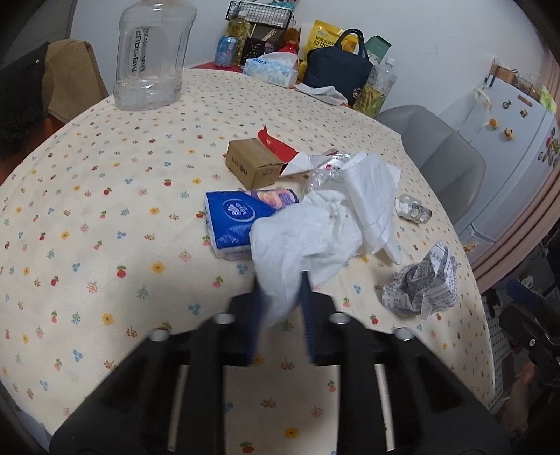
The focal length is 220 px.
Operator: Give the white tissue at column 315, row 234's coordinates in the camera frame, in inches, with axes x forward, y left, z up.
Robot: (4.9, -0.8, -0.2)
